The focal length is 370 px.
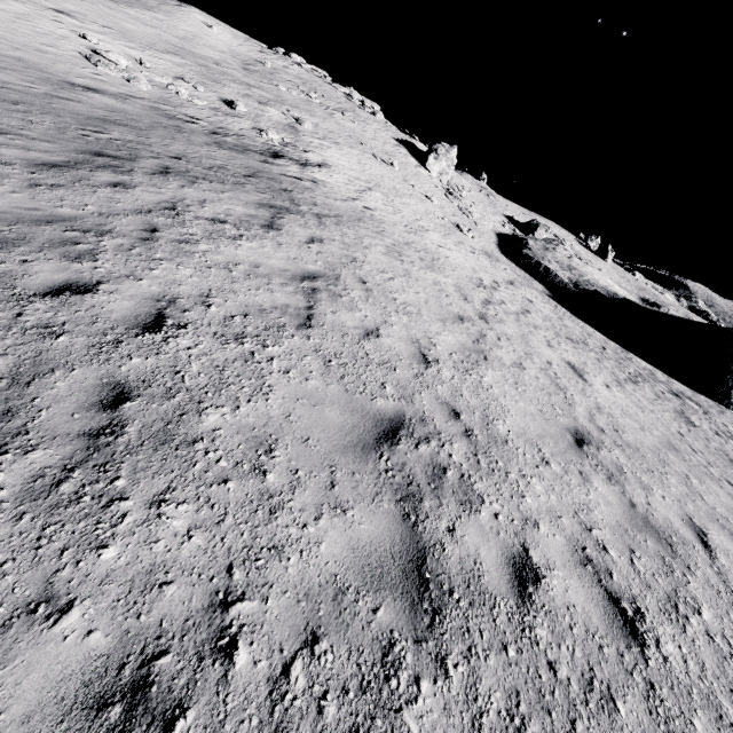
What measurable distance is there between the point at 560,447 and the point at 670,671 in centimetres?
312

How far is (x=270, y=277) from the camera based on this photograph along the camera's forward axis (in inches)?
260

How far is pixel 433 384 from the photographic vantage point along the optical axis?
5840 mm

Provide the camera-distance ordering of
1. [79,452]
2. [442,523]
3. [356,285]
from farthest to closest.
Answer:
[356,285], [442,523], [79,452]

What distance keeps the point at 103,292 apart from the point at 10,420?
218 cm

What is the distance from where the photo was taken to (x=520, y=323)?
12.4 metres

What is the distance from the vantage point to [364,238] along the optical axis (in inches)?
460

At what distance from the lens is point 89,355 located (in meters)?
3.68

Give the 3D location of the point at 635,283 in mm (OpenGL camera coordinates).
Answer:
(43602, 13480, -59500)

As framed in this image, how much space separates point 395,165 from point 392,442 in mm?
30468

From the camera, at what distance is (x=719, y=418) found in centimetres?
1817

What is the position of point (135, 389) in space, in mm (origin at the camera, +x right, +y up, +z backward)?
(-2210, -225, -3510)

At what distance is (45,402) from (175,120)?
16.3 meters

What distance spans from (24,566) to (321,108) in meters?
39.4

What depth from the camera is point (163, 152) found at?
10.2 metres

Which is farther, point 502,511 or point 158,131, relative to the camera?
point 158,131

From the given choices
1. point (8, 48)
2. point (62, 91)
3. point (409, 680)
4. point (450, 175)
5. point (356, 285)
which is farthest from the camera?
point (450, 175)

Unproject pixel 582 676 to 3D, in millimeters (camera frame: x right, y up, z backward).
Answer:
(1671, -2397, -2836)

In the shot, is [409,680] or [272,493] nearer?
[409,680]

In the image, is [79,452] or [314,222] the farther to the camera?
[314,222]

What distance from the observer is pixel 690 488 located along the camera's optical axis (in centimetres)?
682

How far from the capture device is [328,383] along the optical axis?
15.7 ft

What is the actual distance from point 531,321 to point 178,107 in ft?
59.3
